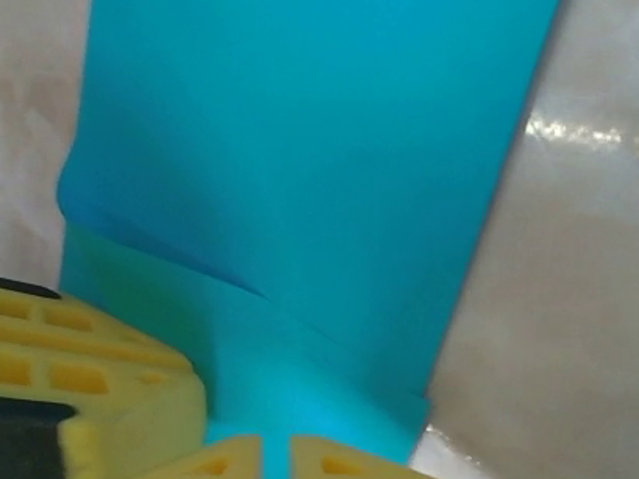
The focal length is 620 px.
what depth is the spot at pixel x=463, y=323 at
Answer in centimeters. Just the number. -> 9.6
Distance of the spot at pixel x=383, y=53 from the lens? Answer in centimeters. Just the number. -> 9.6
what depth is the spot at pixel x=233, y=163 at
Answer in centimeters. Just the number. -> 11.4
The spot at pixel x=169, y=362 and the spot at pixel x=21, y=409: which is further from the camera? -> spot at pixel x=169, y=362
In three-dimensional space, how far apart are the spot at pixel x=463, y=323 and the spot at pixel x=155, y=473? Answer in centimeters. Just the number. -> 5.0
What is the distance between the camera and the spot at pixel x=155, y=473? Answer in centimeters. Just the number. -> 7.6
In this picture, how far from the camera is the spot at pixel x=386, y=192? Answer in centimeters. Just the number. -> 9.9
Could you work out the distance between the spot at pixel x=233, y=163 and the spot at pixel x=386, y=192? Answer in centimeters. Just the number. -> 3.1
